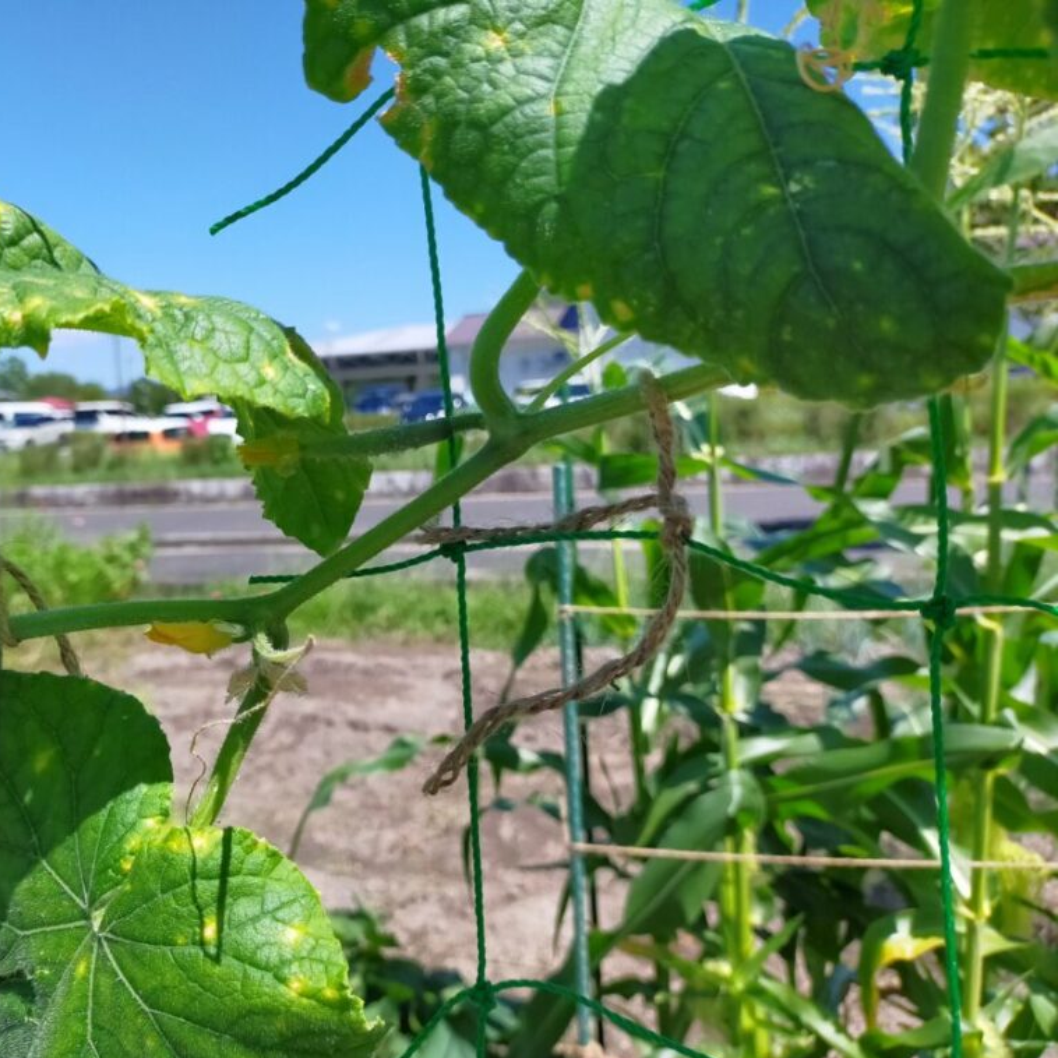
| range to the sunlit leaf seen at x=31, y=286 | 418 mm |
